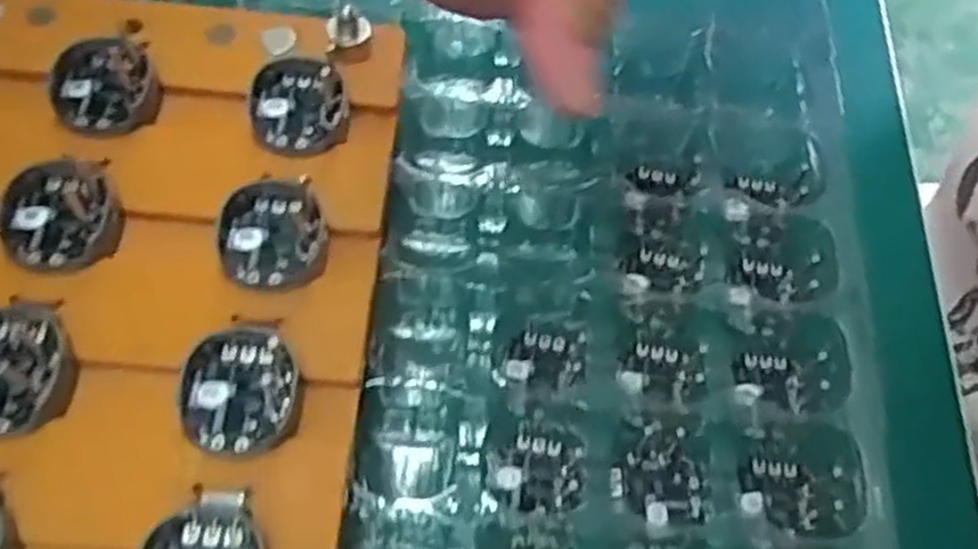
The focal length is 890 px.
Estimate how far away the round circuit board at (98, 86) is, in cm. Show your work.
Edges: (48, 88), (162, 88)
True span: about 3.0 cm
Apparent span = 162 - 48 = 114 px
Distance from the camera = focal length * true span / apparent span = 890 * 3.0 / 114 = 23.4 cm
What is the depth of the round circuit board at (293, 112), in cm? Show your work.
Edges: (248, 106), (350, 106)
True span: about 2.7 cm
Apparent span = 350 - 248 = 102 px
Distance from the camera = focal length * true span / apparent span = 890 * 2.7 / 102 = 23.6 cm
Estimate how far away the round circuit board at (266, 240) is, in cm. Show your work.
Edges: (272, 178), (272, 290)
True span: about 2.8 cm
Apparent span = 290 - 178 = 112 px
Distance from the camera = focal length * true span / apparent span = 890 * 2.8 / 112 = 22.2 cm
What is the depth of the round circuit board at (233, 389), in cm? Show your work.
Edges: (239, 324), (239, 456)
True span: about 3.0 cm
Apparent span = 456 - 324 = 132 px
Distance from the camera = focal length * true span / apparent span = 890 * 3.0 / 132 = 20.2 cm
